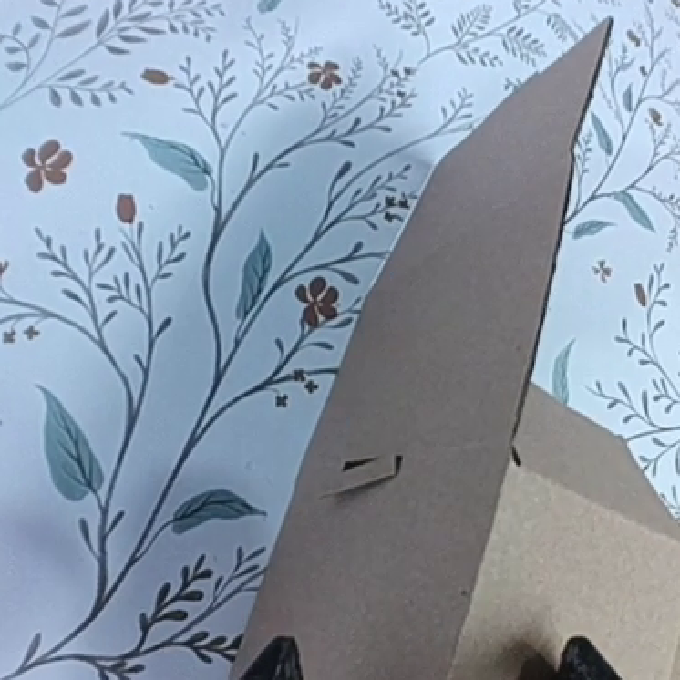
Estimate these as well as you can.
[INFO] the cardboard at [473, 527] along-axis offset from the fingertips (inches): 0.5
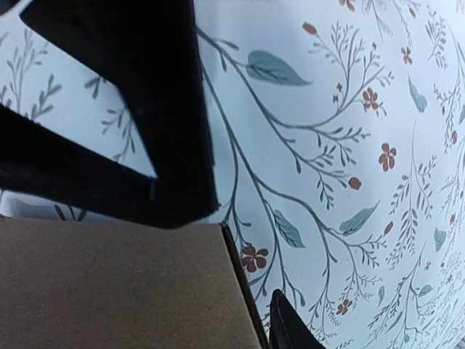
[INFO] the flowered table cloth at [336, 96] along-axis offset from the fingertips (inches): 2.1
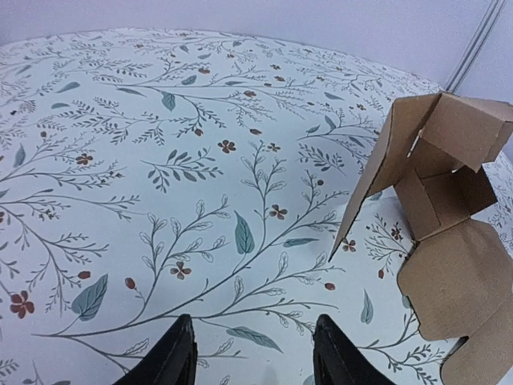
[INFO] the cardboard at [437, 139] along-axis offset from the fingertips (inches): 4.3
